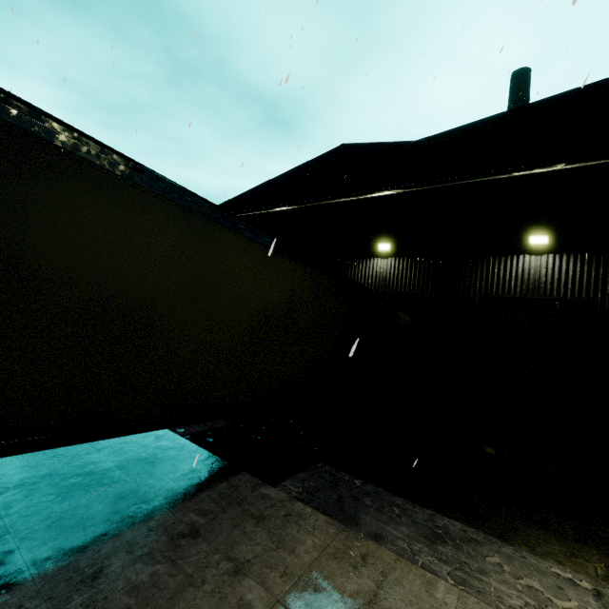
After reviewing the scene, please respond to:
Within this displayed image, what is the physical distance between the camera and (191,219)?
147 inches

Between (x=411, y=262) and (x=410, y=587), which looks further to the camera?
(x=411, y=262)

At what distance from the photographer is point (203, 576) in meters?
2.83

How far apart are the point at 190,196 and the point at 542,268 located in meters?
10.6

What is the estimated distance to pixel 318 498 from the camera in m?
5.15

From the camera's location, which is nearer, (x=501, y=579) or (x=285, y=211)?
(x=501, y=579)

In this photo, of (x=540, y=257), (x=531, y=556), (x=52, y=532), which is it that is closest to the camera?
(x=52, y=532)

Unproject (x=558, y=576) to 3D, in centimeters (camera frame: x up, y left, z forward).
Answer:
(-362, -338, 406)

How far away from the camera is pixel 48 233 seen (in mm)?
2625

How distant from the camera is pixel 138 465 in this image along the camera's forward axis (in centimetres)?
455

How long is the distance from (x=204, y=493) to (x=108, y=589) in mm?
1481

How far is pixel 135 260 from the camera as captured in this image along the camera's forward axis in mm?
3230

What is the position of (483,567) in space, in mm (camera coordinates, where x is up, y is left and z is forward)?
(-3483, -2375, 4031)

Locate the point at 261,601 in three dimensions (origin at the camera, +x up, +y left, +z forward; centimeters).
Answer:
(-257, 37, 263)

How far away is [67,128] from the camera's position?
271 cm

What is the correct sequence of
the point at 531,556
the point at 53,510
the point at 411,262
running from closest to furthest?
the point at 53,510
the point at 531,556
the point at 411,262

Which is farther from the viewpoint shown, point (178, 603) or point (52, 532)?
point (52, 532)

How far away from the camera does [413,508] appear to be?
5234 mm

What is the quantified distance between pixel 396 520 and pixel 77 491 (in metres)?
4.56

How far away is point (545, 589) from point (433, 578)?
203 centimetres

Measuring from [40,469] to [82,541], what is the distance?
182 centimetres

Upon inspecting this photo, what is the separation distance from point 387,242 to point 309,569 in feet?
37.3

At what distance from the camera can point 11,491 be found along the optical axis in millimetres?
3715
